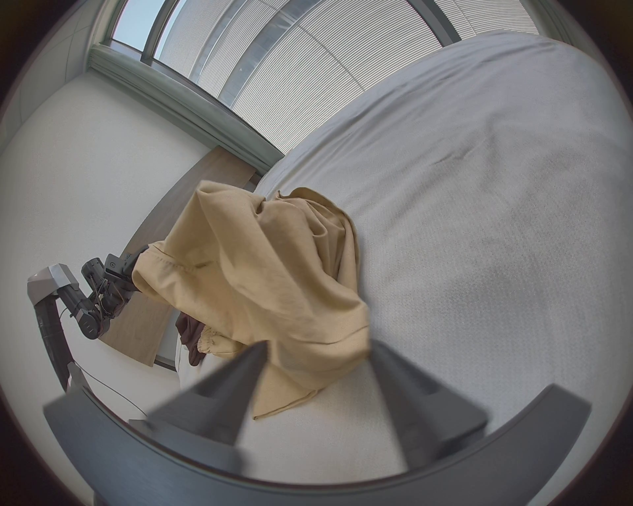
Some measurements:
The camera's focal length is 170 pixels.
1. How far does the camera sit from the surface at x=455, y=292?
85 mm.
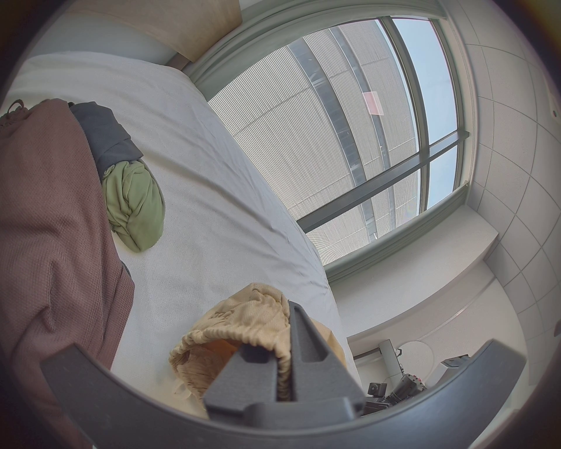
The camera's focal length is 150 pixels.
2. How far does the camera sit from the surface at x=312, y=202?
1480 mm.
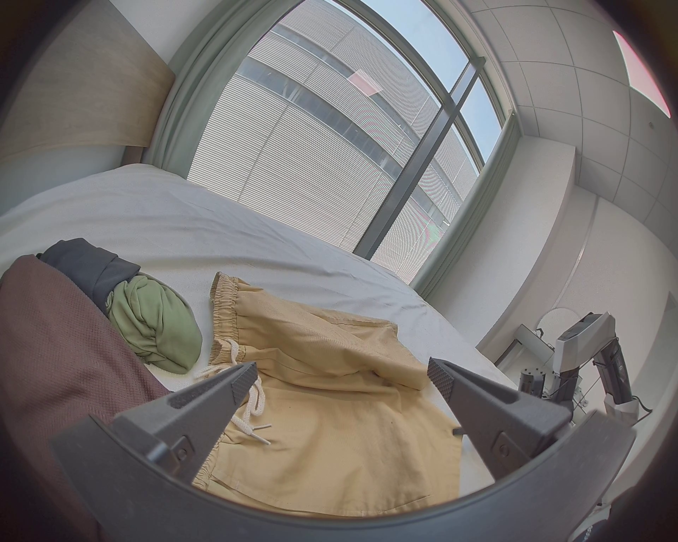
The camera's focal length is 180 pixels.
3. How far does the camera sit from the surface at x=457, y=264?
1898 mm.
